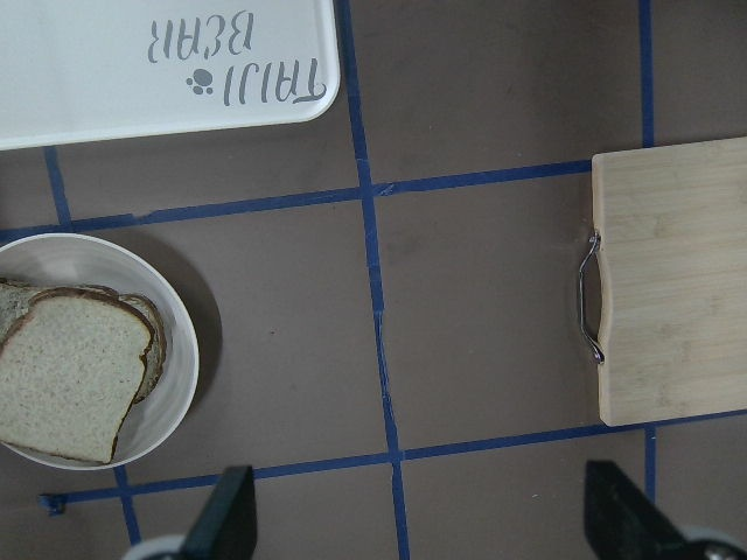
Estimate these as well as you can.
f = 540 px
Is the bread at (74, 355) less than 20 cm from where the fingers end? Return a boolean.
False

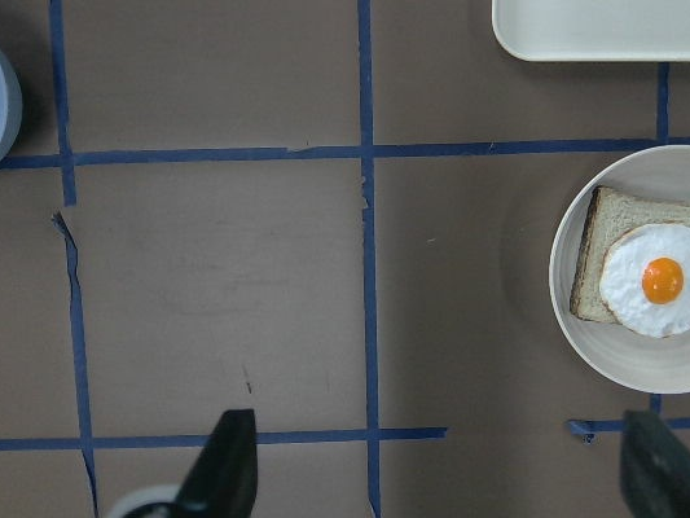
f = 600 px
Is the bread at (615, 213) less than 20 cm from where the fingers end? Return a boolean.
False

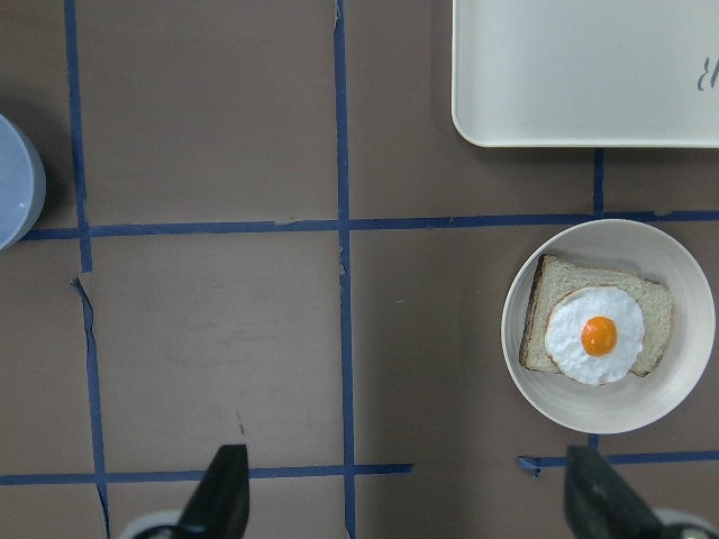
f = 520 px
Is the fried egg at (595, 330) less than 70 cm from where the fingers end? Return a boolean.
True

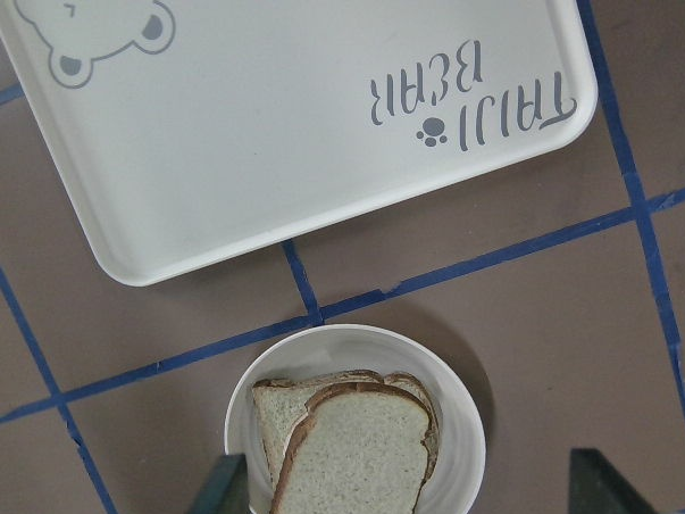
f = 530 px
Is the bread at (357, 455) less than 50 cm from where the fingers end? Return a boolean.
True

